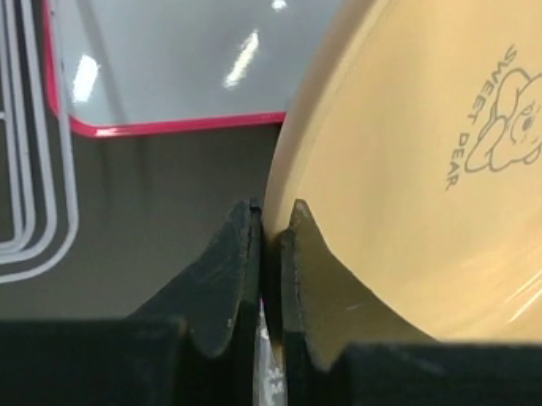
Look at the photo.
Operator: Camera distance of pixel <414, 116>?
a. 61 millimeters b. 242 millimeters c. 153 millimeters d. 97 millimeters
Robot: c
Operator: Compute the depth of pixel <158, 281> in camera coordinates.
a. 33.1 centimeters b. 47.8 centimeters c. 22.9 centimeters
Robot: a
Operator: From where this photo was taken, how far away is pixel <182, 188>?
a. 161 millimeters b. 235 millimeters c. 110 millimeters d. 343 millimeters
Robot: d
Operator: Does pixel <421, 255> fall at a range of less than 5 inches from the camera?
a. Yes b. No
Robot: b
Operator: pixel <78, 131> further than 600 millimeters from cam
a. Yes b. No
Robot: b
